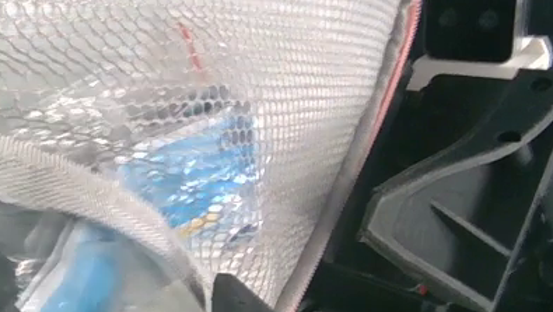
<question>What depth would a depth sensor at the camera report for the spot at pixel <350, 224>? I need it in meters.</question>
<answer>0.277</answer>
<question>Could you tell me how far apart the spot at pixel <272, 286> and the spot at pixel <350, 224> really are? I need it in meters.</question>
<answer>0.069</answer>
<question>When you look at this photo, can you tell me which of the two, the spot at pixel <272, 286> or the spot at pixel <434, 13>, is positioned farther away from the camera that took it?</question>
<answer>spot at pixel <434, 13></answer>
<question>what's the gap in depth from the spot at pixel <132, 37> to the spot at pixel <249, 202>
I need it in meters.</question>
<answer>0.046</answer>
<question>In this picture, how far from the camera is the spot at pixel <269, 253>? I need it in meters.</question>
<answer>0.212</answer>
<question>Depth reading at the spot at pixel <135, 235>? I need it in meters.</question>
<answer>0.129</answer>
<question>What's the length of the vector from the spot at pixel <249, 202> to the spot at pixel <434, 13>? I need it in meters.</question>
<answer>0.179</answer>
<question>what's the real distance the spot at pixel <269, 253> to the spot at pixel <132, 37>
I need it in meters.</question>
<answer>0.099</answer>
